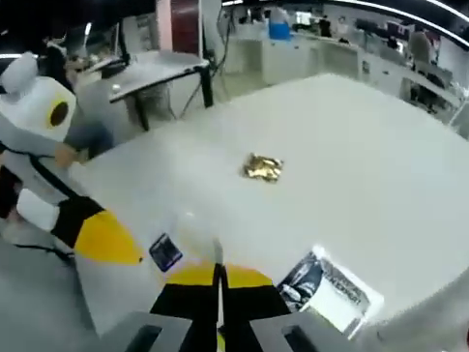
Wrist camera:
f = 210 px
Query: gripper aperture needed for the gold wrapper, in mm? Tell me briefly.
Result: 68 millimeters, roughly.
Query: Which object, the packet or the gold wrapper, has more distance to the camera? Tell me briefly.
Result: The gold wrapper, it's more distant.
